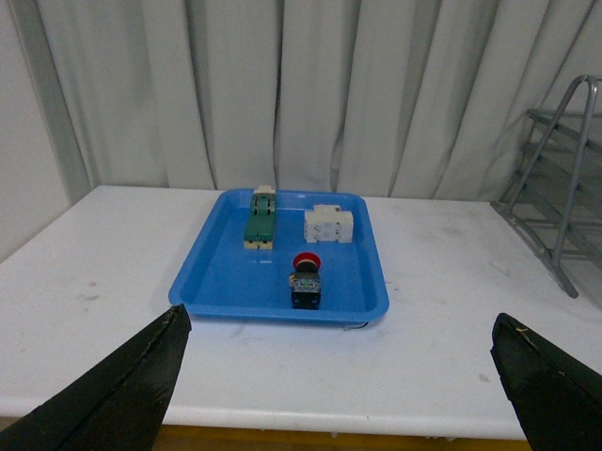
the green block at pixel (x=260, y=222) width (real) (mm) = 43
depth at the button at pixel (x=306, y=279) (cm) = 46.5
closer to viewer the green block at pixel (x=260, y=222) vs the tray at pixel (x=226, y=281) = tray
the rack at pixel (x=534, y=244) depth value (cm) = 61.0
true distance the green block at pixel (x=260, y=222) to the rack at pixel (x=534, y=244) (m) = 0.448
